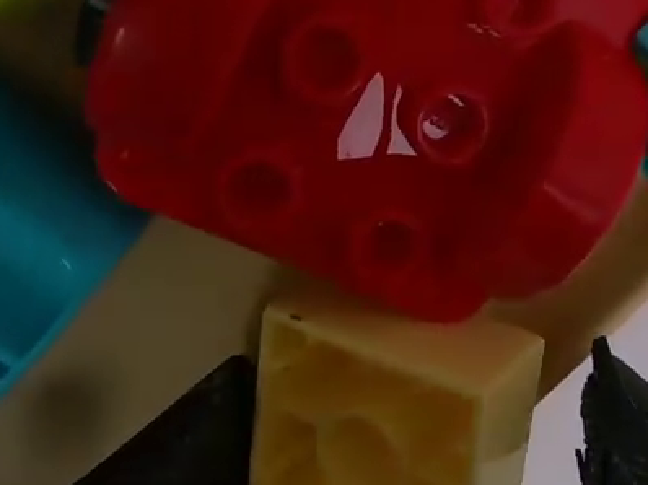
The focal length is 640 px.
what's the side-to-side gap from the fingers to the yellow block at [367, 459]
Left 6 millimetres.

Guess how far the yellow block at [367, 459] is from the lens.
About 73 millimetres.

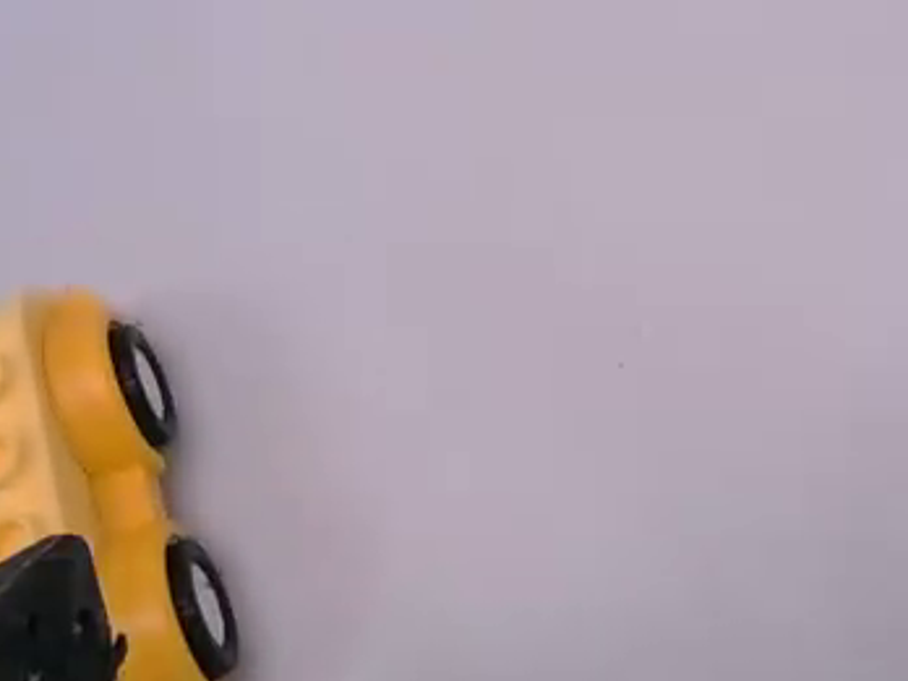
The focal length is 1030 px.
what's the side-to-side gap from the fingers to the yellow car at [9, 512]
Left 104 millimetres.

Guess how far the yellow car at [9, 512] is from the lens.
About 177 millimetres.

